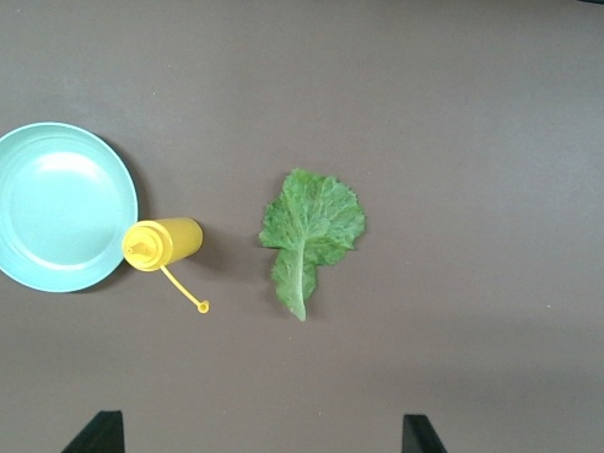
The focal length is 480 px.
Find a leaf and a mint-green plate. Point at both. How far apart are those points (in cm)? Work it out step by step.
Leaf: at (313, 222), depth: about 55.4 cm
Mint-green plate: at (54, 200), depth: about 56.9 cm
Offset across the image: about 31.3 cm
Depth offset = 56.9 - 55.4 = 1.5 cm
Distance = sqrt(offset across the image^2 + depth offset^2) = sqrt(31.3^2 + 1.5^2) = 31.3 cm
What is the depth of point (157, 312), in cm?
59.0
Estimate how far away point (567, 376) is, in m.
0.589
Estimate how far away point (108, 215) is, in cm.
56.9
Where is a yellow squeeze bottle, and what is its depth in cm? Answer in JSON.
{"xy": [155, 243], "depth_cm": 42.7}
